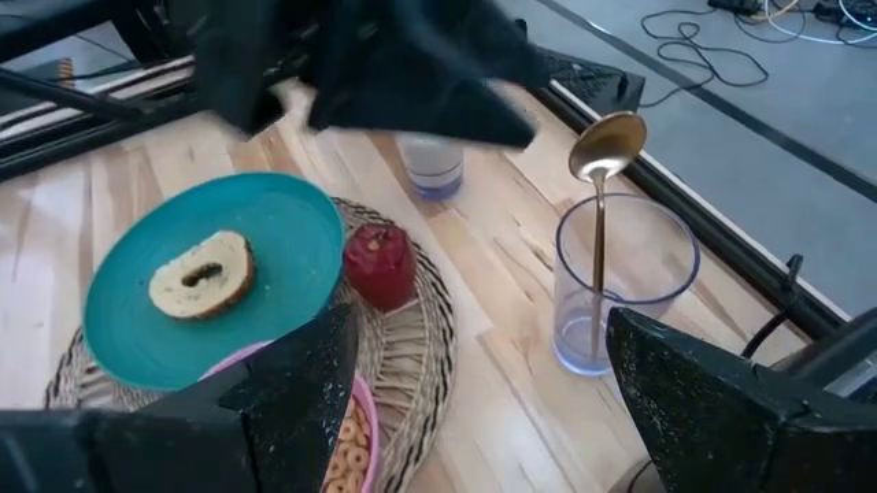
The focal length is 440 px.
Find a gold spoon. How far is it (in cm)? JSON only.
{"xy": [610, 144], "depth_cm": 27.1}
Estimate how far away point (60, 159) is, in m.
0.630
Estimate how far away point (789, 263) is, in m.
0.405
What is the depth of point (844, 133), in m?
1.648
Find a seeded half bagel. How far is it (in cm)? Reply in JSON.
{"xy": [202, 281], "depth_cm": 43.1}
